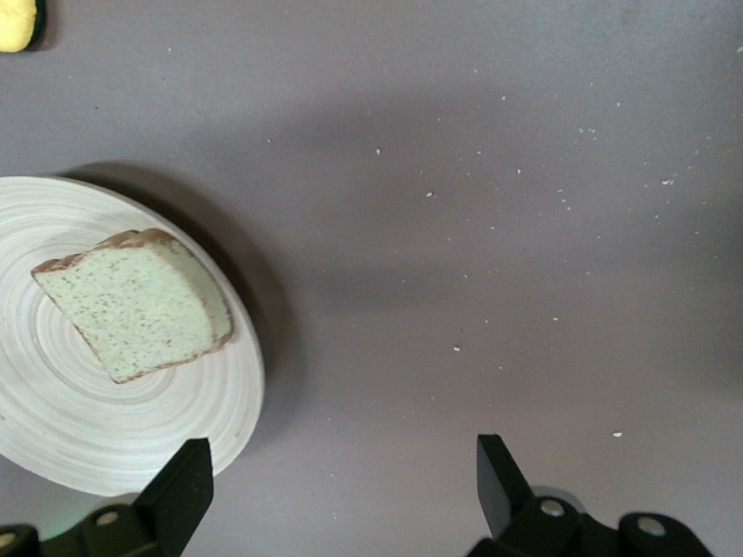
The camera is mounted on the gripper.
Prompt: Suppose the image is cut in two down the middle and only the right piece is saved. Is the bread at (141, 298) in the saved piece?
Response: no

Prompt: Do you disagree or agree: the gripper isn't to the left of the bread at (141, 298) in the wrist camera image.
Response: agree

